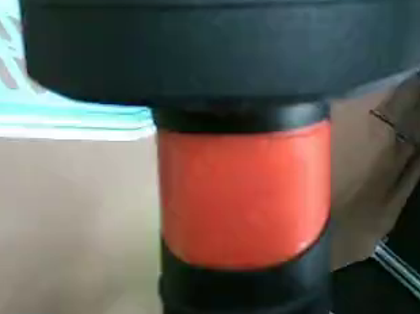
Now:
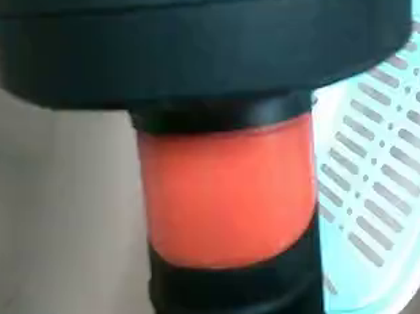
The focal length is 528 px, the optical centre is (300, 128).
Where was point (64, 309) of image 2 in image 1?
out of view
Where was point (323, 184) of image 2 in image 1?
out of view
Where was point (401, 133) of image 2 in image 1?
out of view
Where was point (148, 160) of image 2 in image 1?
on the gripper
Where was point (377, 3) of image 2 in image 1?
on the gripper
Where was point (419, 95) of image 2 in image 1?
out of view
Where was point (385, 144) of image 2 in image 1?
out of view
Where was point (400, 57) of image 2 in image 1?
out of view
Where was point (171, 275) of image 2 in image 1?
on the gripper
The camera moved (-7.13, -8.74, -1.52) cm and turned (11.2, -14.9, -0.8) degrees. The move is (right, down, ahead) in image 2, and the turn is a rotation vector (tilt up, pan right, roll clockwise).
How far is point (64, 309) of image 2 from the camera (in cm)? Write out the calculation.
Match in image 1: out of view, so can't triangulate
Depth by eye ≈ 50.9 cm
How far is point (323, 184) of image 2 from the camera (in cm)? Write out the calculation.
Match in image 1: out of view, so can't triangulate
Depth by eye ≈ 57.0 cm
